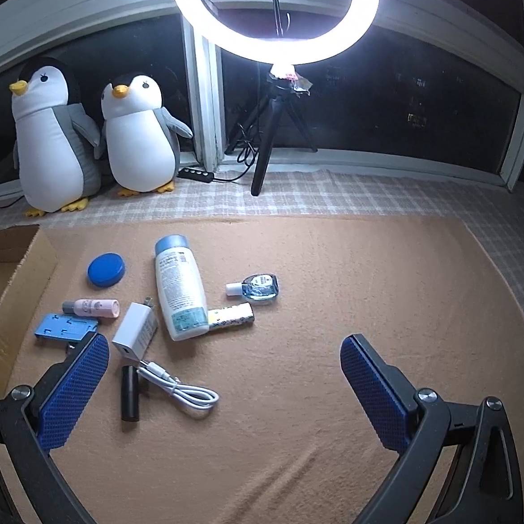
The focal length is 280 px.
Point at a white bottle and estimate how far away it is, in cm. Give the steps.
Position in the image: (181, 292)
Opposite edges: (158, 292), (201, 281)
Span in pixels = √((201 − 158)² + (292 − 281)²) = 44 px
Real span ≈ 4.6 cm
Depth = focal length × real span ÷ span in pixels = 280 × 4.6 ÷ 44 = 29.3 cm
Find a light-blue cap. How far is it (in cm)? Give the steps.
Position in the image: (171, 241)
Opposite edges: (155, 247), (186, 239)
Span in pixels = √((186 − 155)² + (247 − 239)²) = 32 px
Real span ≈ 4.1 cm
Depth = focal length × real span ÷ span in pixels = 280 × 4.1 ÷ 32 = 35.9 cm
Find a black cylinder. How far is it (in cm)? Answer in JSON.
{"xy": [128, 381], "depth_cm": 22.0}
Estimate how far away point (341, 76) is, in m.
0.421
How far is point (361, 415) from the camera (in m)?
0.195
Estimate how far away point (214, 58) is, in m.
0.380
